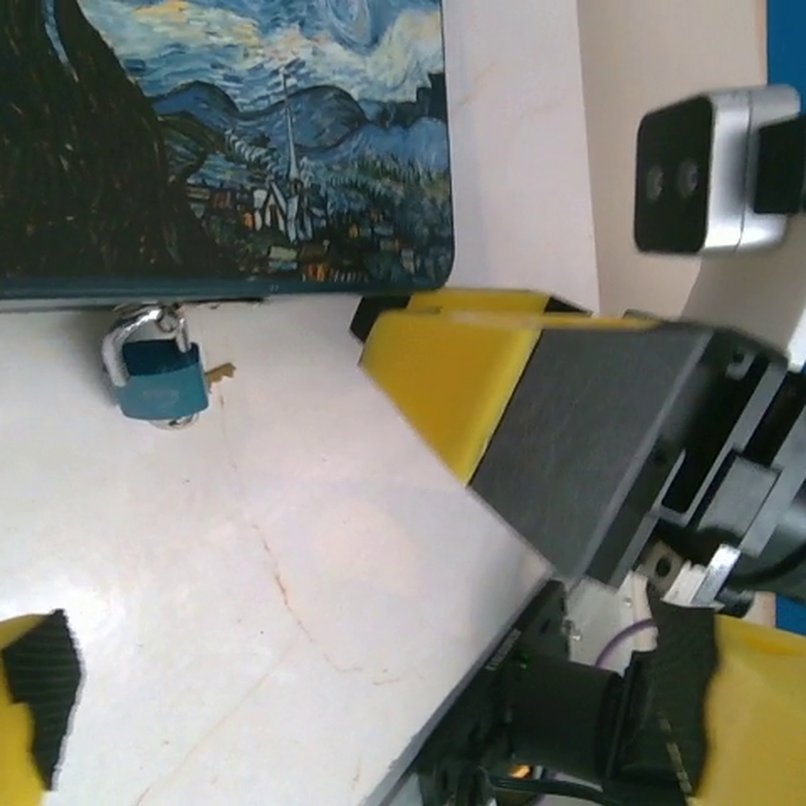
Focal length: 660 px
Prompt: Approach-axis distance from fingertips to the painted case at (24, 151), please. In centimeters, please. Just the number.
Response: 4

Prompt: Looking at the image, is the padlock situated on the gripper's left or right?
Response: left

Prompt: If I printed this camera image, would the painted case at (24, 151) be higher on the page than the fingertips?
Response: yes

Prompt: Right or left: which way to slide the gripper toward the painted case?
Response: left

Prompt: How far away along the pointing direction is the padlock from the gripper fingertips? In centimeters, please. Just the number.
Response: 9

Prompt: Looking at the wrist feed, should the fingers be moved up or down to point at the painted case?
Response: up

